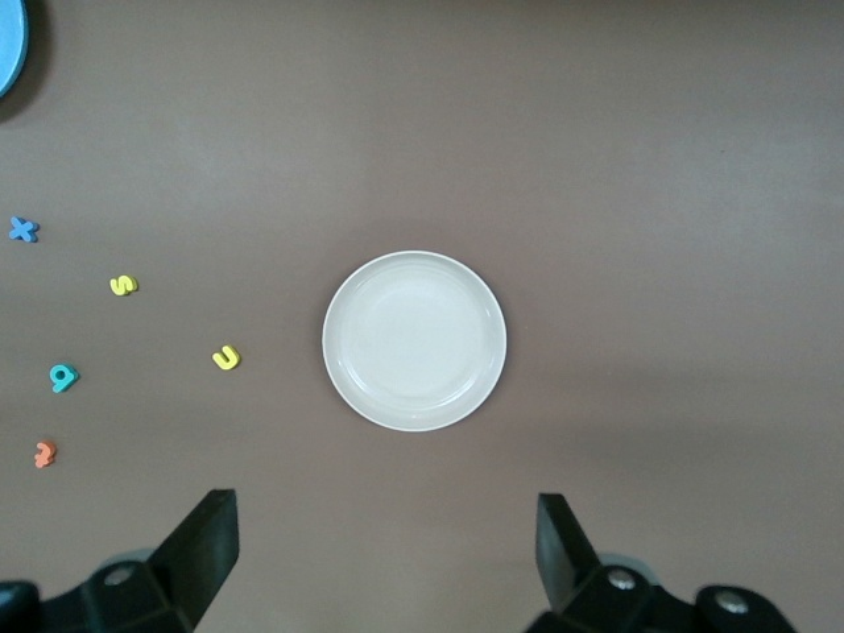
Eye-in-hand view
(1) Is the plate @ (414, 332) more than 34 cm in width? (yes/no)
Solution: no
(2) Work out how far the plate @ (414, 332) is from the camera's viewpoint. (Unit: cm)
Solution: It's about 57.0 cm away.
